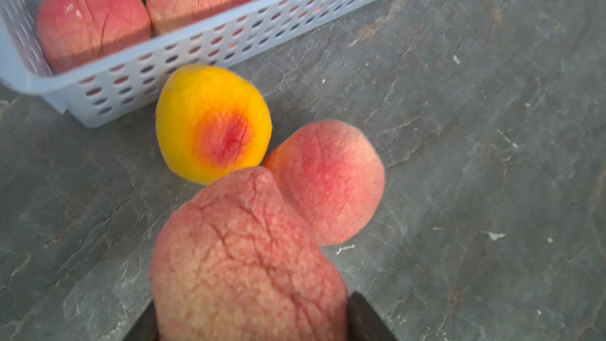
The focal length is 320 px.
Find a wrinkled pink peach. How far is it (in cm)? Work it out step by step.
Pixel: (248, 288)
Edges: (154, 297), (345, 285)
Size in pixels = sqrt((345 - 154)**2 + (297 - 285)**2) = 191 px
Real size ~ 4.9 cm
Distance from the camera = focal length * real size / size in pixels = 320 * 4.9 / 191 = 8.2 cm
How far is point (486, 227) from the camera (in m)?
0.262
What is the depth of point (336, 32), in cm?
28.5
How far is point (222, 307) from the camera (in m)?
0.074
